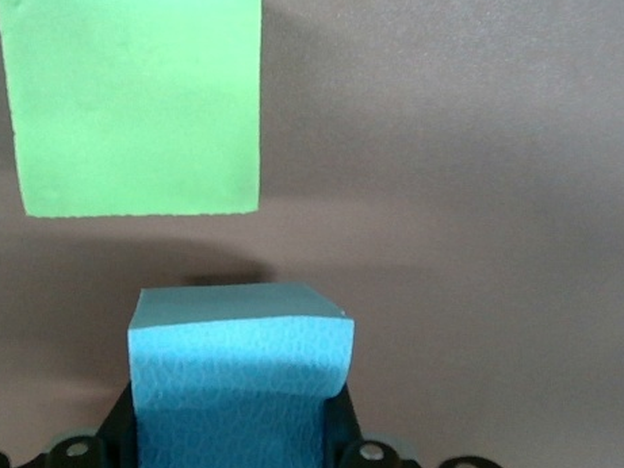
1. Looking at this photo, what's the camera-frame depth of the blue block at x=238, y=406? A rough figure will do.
Approximately 0.13 meters
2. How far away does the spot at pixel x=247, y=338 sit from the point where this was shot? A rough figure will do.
Approximately 0.13 meters
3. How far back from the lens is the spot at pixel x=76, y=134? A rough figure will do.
Approximately 0.12 meters
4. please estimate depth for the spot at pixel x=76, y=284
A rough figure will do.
Approximately 0.19 meters
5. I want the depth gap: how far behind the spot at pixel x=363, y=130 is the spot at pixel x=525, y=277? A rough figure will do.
Approximately 0.04 meters
